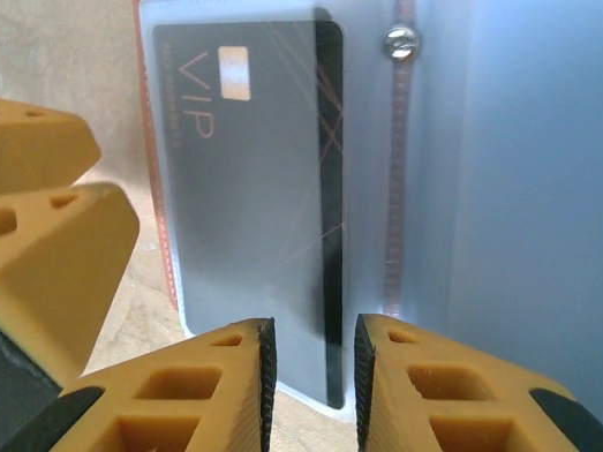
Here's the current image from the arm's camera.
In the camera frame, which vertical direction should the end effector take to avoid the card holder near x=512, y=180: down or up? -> down
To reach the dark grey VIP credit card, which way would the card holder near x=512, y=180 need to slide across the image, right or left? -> left
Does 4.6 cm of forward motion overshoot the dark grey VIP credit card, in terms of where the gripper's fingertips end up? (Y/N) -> Y
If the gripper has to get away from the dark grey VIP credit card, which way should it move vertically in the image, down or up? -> down
